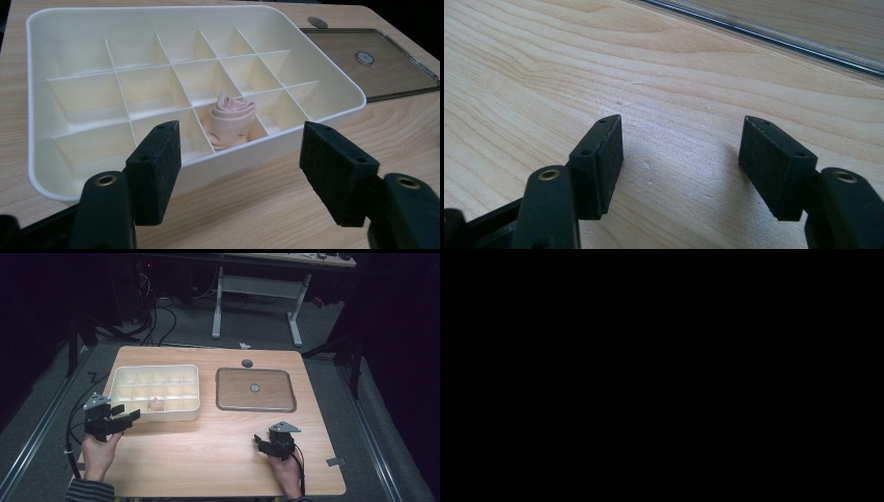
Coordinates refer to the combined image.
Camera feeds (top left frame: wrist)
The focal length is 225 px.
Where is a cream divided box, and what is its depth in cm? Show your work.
Location: (36, 67)
Edges: (28, 106), (366, 101)
Size in pixels = sqrt((366 - 28)**2 + (106 - 101)**2) = 338 px
Physical size ~ 29.1 cm
Distance from the camera = focal length * physical size / size in pixels = 225 * 29.1 / 338 = 19.4 cm
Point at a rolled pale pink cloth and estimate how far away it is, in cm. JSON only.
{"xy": [231, 118], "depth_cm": 19.8}
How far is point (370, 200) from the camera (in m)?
0.068
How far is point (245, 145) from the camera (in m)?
0.165
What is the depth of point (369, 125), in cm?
32.6
